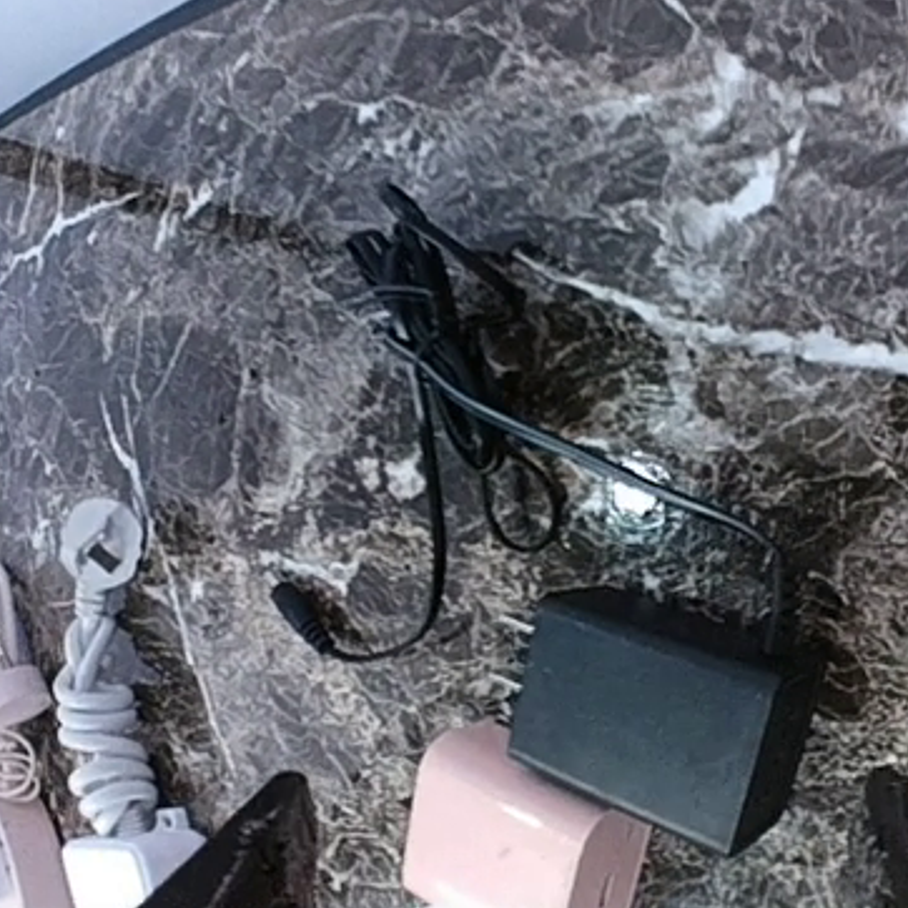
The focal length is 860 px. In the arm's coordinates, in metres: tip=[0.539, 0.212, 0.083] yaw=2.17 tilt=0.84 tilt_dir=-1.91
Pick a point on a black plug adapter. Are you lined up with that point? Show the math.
Black plug adapter: at (655, 713)
Going straight down, the gripper lands at: (730, 751)
Error right in the picture: about -0.014 m
Error up in the picture: about 0.005 m
Picture right, in the arm's axes = (cos(yaw), sin(yaw)) = (cos(2.17), sin(2.17)) = (-0.564, 0.826)
Picture up, in the arm's axes = (-sin(yaw), cos(yaw)) = (-0.826, -0.564)
Move = error right * picture right + error up * picture up = -0.014 * (-0.564, 0.826) + 0.005 * (-0.826, -0.564) = (0.004, -0.014) m
Goal = tip + move = (0.539, 0.212) + (0.004, -0.014) = (0.543, 0.198) m
Distance to move = sqrt(0.004^2 + (-0.014)^2) = 0.015 m
Lined up (within 0.02 m)? 0.015 < 0.02, so yes
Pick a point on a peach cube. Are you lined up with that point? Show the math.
Peach cube: at (517, 859)
Going straight down, the gripper lands at: (730, 751)
Error right in the picture: about -0.043 m
Error up in the picture: about -0.028 m
Picture right, in the arm's axes = (cos(yaw), sin(yaw)) = (cos(2.17), sin(2.17)) = (-0.564, 0.826)
Picture up, in the arm's axes = (-sin(yaw), cos(yaw)) = (-0.826, -0.564)
Move = error right * picture right + error up * picture up = -0.043 * (-0.564, 0.826) + (-0.028) * (-0.826, -0.564) = (0.047, -0.020) m
Goal = tip + move = (0.539, 0.212) + (0.047, -0.020) = (0.586, 0.192) m
Distance to move = sqrt(0.047^2 + (-0.020)^2) = 0.051 m
Lined up (within 0.02 m)? 0.051 >= 0.02, so no
